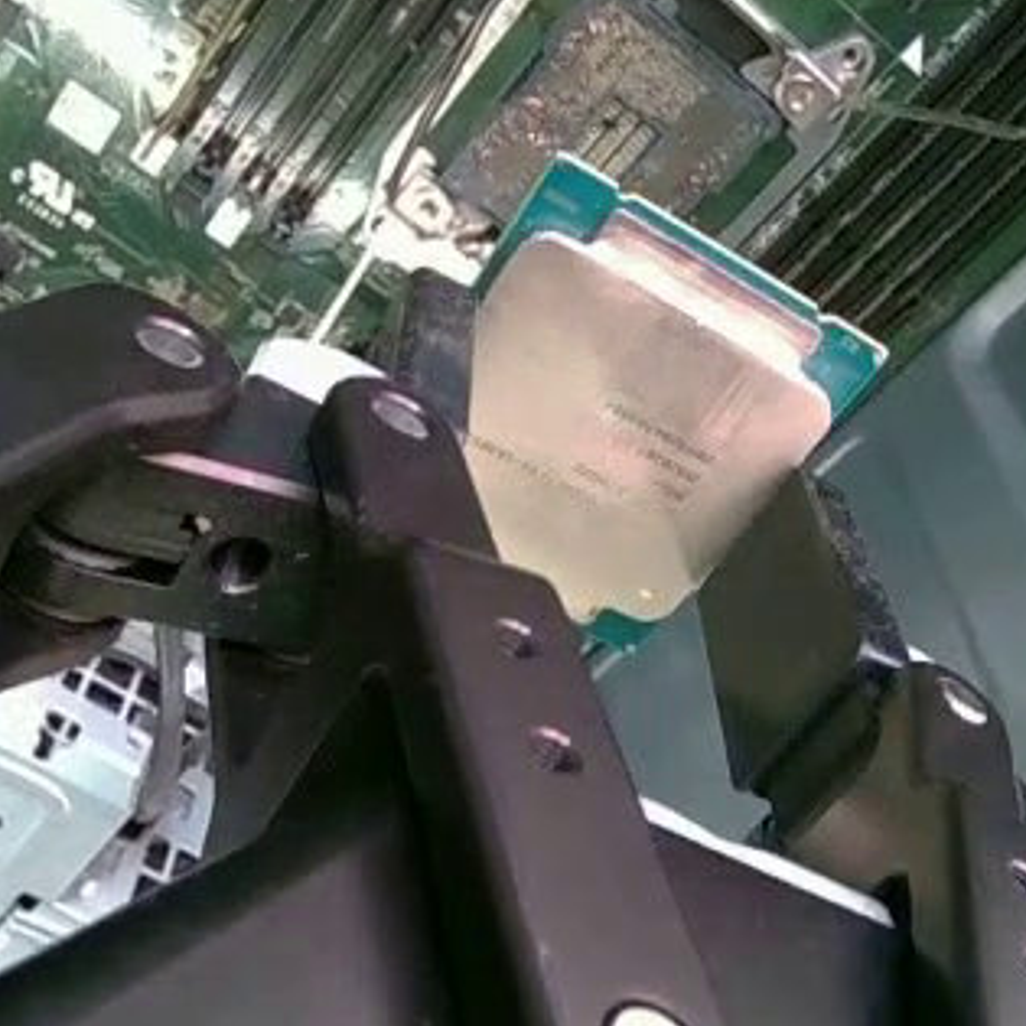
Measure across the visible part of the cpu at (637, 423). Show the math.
Real size ~ 4.0 cm
Edges: (475, 322), (762, 501)
Apparent size = sqrt((762 - 475)**2 + (501 - 322)**2) = 338 px
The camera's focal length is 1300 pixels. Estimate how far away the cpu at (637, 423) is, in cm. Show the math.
Distance from the camera = focal length * real size / apparent size = 1300 * 4.0 / 338 = 15.4 cm
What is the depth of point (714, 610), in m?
0.16
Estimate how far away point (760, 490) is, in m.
0.15
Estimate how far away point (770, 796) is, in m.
0.13
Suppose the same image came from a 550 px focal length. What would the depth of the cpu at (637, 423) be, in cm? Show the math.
Distance from the camera = focal length * real size / apparent size = 550 * 4.0 / 338 = 6.5 cm
